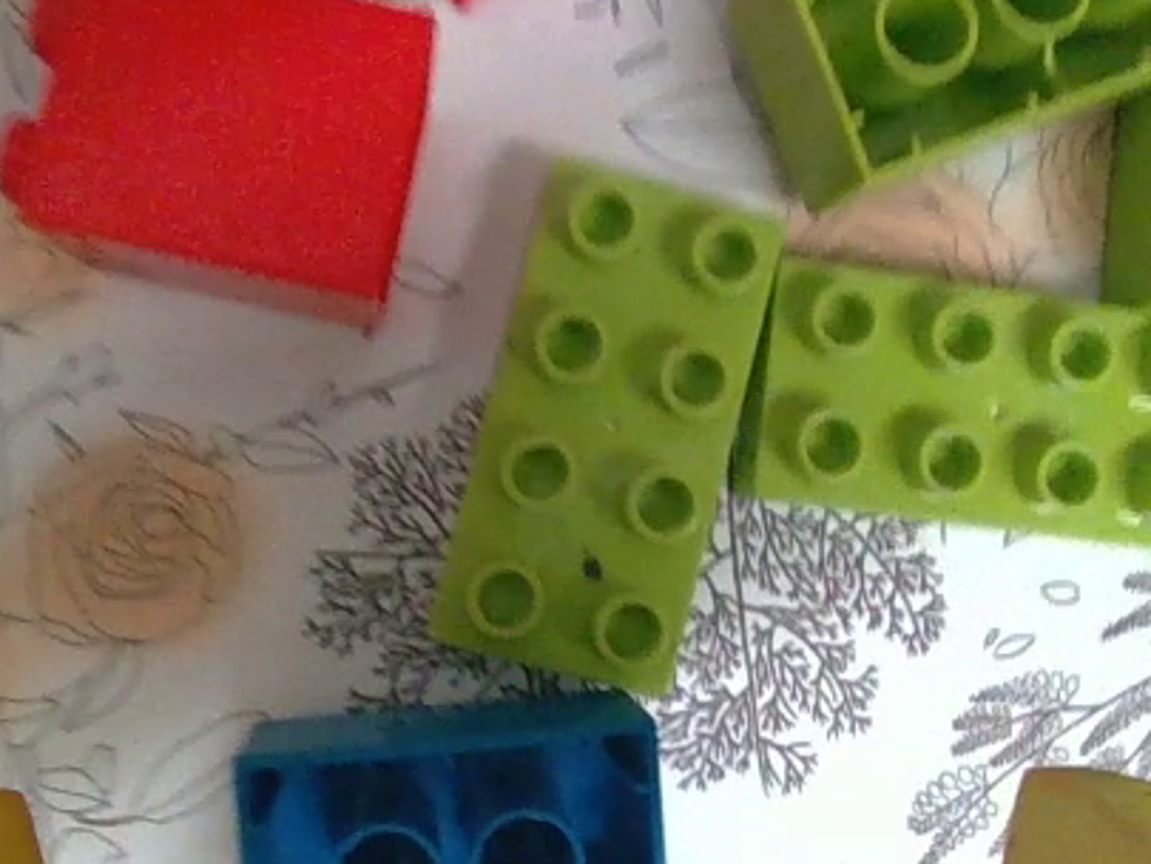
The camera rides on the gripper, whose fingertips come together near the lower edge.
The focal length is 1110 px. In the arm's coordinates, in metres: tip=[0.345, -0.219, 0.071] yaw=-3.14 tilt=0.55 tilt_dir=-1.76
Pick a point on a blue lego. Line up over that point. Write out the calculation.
Blue lego: pixel (444, 862)
Where the gripper would land: (487, 754)
Error right in the image ~ -0.005 m
Error up in the image ~ -0.012 m
Image right, in the arm's axes = (cos(yaw), sin(yaw)) = (cos(-3.14), sin(-3.14)) = (-1.000, -0.002)
Image up, in the arm's axes = (-sin(yaw), cos(yaw)) = (0.002, -1.000)
Move = error right * image right + error up * image up = -0.005 * (-1.000, -0.002) + (-0.012) * (0.002, -1.000) = (0.005, 0.012) m
Target = tip + move = (0.345, -0.219) + (0.005, 0.012) = (0.350, -0.207) m
Distance to move = sqrt(0.005**2 + 0.012**2) = 0.013 m
Lined up before moving (within 0.02 m)? 0.013 < 0.02, so yes
